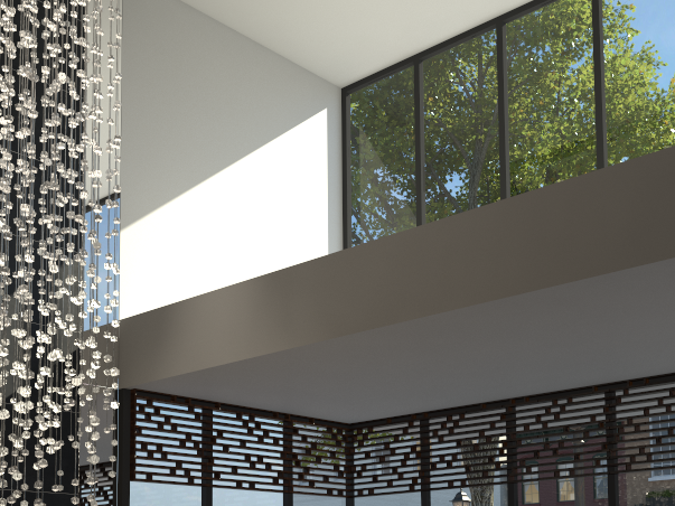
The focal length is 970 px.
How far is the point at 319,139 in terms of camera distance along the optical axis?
9.19 metres

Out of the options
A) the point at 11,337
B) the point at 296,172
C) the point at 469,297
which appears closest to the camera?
the point at 469,297

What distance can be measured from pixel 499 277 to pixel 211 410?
3.31 m

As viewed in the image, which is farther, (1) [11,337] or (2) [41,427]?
(1) [11,337]

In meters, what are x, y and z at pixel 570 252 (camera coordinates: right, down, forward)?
(1.09, -0.01, 4.61)

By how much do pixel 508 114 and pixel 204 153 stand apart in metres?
2.43

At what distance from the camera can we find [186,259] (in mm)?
7739

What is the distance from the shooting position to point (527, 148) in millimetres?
7897

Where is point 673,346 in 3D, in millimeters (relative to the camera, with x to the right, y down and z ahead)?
(2021, 532, 5729)

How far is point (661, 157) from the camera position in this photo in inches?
173

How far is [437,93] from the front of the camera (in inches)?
344

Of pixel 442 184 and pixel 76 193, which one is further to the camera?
pixel 442 184

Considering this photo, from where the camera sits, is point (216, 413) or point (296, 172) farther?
point (296, 172)

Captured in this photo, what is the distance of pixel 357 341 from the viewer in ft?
18.6

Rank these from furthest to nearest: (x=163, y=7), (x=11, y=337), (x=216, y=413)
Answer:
(x=163, y=7) > (x=216, y=413) > (x=11, y=337)

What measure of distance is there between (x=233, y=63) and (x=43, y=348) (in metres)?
3.85

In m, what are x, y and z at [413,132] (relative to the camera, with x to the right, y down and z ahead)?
(0.67, -1.01, 8.82)

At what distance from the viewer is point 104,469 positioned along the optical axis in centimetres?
673

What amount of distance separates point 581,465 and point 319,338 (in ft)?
7.95

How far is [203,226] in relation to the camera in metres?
7.95

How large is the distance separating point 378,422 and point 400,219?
177 centimetres

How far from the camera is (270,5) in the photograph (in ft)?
27.5

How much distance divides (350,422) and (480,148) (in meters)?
2.52
